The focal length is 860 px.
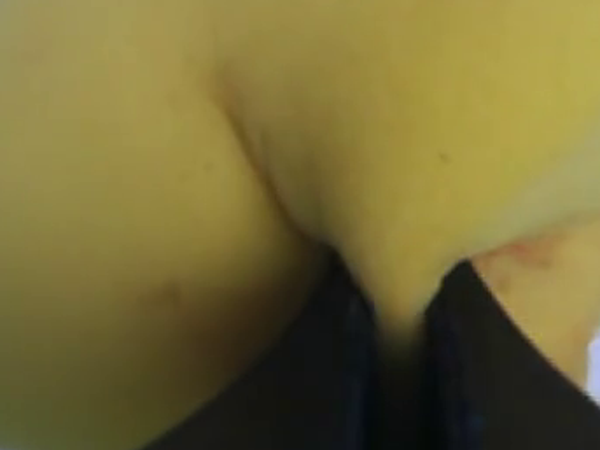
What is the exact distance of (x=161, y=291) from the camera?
0.457 feet

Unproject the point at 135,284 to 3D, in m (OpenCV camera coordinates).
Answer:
(-0.025, 0.009, 0.140)

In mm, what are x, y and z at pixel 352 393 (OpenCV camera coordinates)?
(5, 15, 81)

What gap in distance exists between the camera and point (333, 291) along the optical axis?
0.341ft

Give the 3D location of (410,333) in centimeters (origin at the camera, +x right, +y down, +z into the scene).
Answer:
(1.2, 1.2, 9.9)

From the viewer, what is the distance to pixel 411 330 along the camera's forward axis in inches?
3.90

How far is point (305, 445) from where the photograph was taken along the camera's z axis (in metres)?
0.071

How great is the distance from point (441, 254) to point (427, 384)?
0.131 ft

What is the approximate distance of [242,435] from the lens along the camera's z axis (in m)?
0.074

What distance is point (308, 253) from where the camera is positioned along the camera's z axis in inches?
5.38

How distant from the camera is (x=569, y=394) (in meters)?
0.080

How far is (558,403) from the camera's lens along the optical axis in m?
0.078

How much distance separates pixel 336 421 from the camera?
76mm
